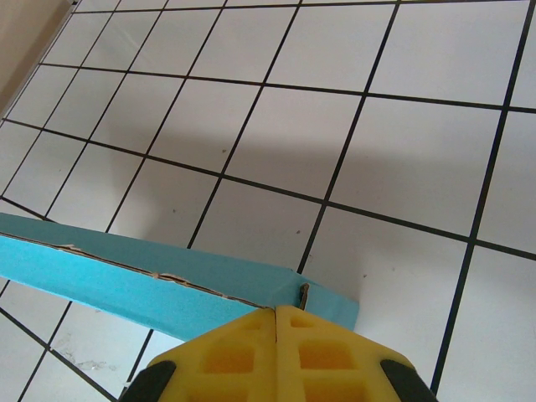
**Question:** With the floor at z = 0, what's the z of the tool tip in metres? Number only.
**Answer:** 0.141

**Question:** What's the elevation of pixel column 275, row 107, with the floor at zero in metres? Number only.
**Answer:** 0.000

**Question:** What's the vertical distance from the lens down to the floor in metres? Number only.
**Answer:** 0.234

